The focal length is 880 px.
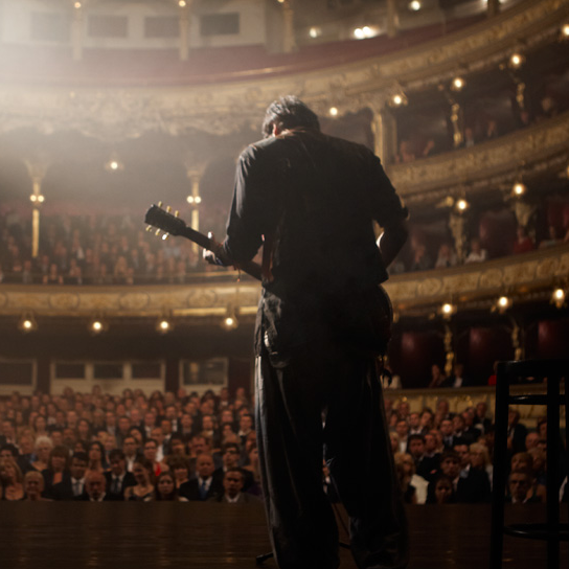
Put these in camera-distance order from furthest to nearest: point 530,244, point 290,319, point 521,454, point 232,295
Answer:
point 232,295 > point 530,244 > point 521,454 > point 290,319

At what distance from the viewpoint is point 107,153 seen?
21.8m

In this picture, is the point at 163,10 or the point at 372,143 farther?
the point at 163,10

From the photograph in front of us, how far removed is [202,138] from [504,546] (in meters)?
18.4

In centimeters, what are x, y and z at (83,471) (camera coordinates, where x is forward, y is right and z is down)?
(776, -177, 164)

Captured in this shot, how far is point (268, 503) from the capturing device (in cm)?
261

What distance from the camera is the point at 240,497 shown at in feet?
22.5

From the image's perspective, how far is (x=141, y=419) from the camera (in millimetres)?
12233

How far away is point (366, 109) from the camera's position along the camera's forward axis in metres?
19.7

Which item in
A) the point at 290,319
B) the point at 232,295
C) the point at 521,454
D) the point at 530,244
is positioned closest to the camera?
the point at 290,319

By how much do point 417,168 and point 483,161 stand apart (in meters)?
1.53

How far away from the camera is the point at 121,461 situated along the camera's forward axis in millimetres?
7960

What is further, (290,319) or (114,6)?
(114,6)

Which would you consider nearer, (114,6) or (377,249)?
(377,249)

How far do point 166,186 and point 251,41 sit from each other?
4656mm

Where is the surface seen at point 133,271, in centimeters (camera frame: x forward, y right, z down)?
(2011, -345, -30)

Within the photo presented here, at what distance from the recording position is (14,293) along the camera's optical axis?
19467 millimetres

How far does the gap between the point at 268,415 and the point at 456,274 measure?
14715 millimetres

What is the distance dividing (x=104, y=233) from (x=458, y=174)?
8678 mm

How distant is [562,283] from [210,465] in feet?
30.1

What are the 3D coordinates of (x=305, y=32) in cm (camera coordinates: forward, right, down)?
(2362, 58, -675)

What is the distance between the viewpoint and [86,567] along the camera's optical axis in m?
3.04

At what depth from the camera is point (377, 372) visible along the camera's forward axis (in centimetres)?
277
